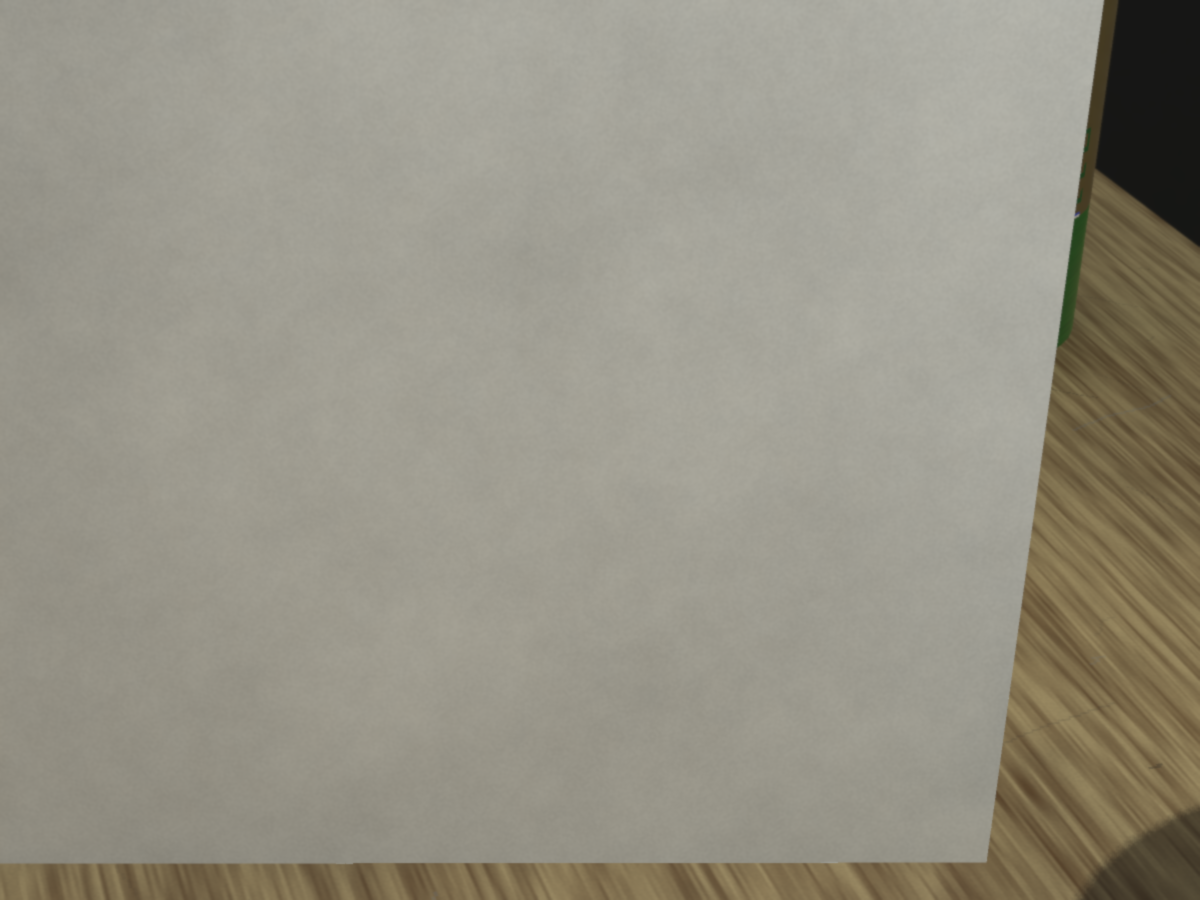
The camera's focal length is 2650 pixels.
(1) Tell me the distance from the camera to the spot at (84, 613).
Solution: I'd say 19.5 inches.
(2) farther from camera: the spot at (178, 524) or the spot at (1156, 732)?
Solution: The spot at (1156, 732), I'd say.
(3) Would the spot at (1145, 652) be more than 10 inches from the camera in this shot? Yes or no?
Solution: Yes.
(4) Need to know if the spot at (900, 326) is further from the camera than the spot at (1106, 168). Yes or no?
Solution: No.
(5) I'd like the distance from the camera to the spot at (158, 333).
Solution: Somewhere near 18.5 inches.
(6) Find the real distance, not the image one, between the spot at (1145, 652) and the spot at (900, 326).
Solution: 6.5 inches or so.
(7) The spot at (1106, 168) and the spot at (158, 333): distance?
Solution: About 72.0 inches apart.
